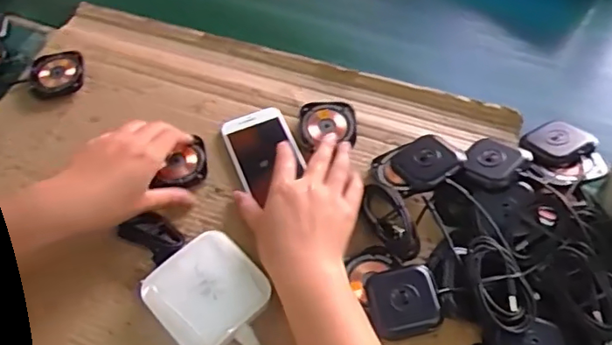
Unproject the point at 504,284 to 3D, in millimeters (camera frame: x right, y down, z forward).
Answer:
(162, 91, 447)

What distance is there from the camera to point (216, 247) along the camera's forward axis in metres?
0.491

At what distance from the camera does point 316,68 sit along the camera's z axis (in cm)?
62.9

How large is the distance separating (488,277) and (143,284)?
29.0 centimetres

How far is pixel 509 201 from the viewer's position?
501 millimetres

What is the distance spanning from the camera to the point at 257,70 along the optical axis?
24.99 inches

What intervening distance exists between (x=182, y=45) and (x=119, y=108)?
0.114m

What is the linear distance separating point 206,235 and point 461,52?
1.293ft

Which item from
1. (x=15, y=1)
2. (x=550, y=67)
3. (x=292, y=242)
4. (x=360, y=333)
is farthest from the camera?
(x=15, y=1)

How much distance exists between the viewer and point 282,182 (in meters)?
0.493

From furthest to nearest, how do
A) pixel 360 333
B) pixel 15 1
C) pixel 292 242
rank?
pixel 15 1 → pixel 292 242 → pixel 360 333

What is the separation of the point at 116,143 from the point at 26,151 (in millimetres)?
152

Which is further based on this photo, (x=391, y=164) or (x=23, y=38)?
(x=23, y=38)

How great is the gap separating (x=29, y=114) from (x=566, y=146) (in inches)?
22.25

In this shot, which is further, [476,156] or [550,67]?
[550,67]

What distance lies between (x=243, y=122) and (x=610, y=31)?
0.517 meters

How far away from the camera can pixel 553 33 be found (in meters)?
0.751

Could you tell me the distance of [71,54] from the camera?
2.072 ft

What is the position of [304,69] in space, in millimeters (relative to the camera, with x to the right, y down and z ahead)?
(-2, -118, 632)

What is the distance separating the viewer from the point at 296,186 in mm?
490

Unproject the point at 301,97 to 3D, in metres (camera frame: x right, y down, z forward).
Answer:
(-0.005, -0.083, 0.609)

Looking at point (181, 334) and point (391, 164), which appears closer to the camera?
point (181, 334)

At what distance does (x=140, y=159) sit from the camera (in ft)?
1.579
